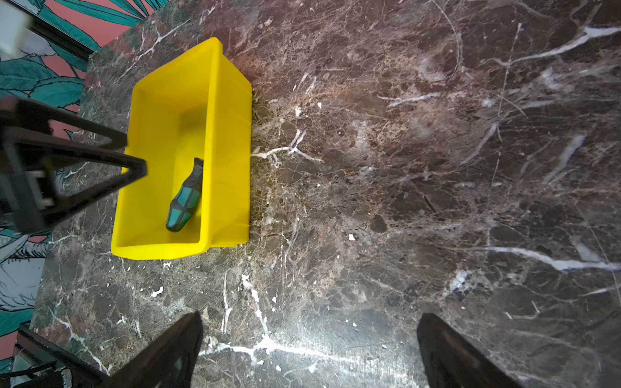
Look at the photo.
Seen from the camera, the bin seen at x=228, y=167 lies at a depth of 0.254 metres.
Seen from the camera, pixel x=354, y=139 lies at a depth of 0.246 metres.
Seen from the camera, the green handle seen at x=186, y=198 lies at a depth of 0.296 metres.
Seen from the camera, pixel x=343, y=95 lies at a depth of 0.260 metres.
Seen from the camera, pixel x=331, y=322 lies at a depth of 0.224 metres.
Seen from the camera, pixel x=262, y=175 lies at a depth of 0.293 metres.
